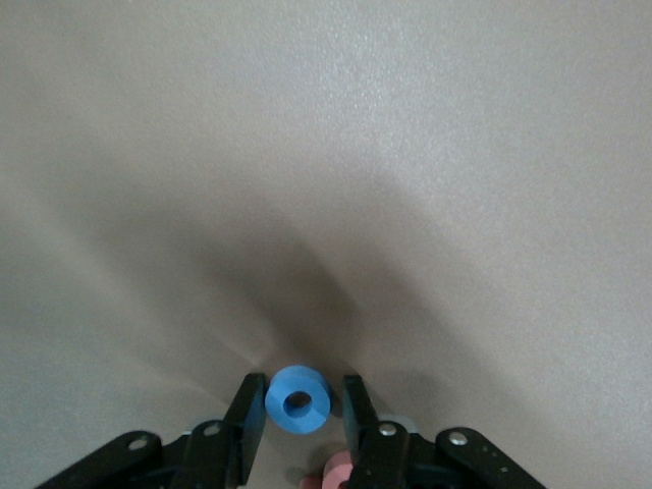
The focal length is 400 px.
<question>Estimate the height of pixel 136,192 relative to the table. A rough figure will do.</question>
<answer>Around 0 cm</answer>
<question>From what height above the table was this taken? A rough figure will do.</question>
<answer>Around 14 cm</answer>
